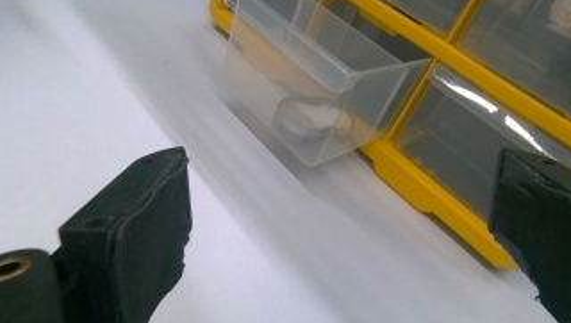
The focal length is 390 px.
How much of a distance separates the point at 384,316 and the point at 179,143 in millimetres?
176

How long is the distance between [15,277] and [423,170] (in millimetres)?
294

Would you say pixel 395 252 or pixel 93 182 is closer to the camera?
pixel 93 182

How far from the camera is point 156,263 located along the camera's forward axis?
0.079 meters

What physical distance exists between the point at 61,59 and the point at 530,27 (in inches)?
13.37

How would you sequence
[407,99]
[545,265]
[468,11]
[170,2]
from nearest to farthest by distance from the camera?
[545,265] → [468,11] → [407,99] → [170,2]

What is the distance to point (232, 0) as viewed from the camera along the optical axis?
274 mm

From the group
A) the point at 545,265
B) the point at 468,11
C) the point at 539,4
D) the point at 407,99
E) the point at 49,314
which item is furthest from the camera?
the point at 407,99

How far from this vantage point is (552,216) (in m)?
0.075

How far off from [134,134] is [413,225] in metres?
0.213

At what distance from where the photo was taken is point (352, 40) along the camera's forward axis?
29.2 cm

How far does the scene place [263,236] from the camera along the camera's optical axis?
0.791ft

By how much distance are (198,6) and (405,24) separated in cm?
28.4

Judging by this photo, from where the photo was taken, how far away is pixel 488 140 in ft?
0.876

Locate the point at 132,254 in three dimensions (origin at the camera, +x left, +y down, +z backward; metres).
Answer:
(0.026, 0.016, -0.070)

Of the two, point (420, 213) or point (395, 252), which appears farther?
point (420, 213)

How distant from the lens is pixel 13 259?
6.4cm

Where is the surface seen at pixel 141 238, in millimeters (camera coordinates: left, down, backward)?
(26, 14, -73)

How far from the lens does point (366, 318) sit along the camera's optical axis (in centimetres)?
22.0

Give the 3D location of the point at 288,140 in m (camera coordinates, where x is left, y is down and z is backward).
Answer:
(-0.002, -0.015, -0.278)

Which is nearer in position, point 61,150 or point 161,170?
point 161,170

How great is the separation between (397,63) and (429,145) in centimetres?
7.4

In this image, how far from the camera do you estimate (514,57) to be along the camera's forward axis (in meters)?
0.244
